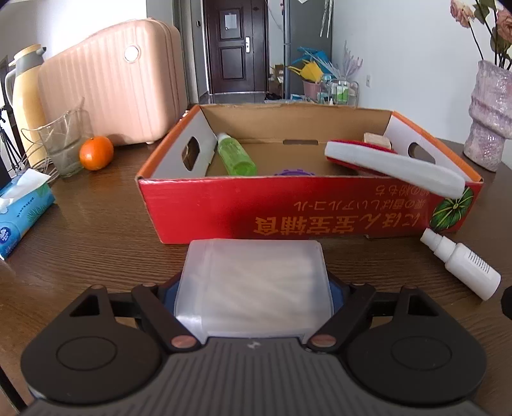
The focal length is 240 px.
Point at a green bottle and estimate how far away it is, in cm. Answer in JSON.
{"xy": [235, 158], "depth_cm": 27.3}
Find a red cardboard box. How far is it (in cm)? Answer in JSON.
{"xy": [191, 197], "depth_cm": 16.9}
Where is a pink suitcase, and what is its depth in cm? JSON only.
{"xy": [127, 71], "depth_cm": 29.9}
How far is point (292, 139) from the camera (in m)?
0.372
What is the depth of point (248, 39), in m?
3.529
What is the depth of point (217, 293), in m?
0.111
